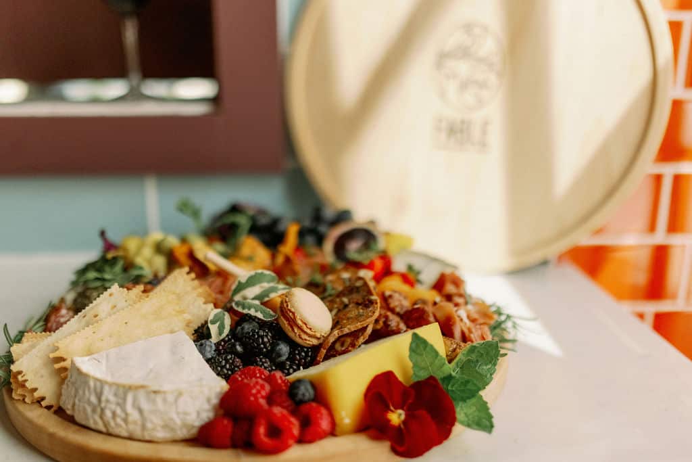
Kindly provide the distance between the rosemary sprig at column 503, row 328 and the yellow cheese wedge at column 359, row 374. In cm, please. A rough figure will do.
Looks like 18 centimetres.
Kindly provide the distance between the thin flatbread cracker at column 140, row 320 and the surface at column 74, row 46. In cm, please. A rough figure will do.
Looks like 45 centimetres.
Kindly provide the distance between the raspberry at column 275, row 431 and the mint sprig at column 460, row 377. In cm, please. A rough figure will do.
Looks like 12 centimetres.
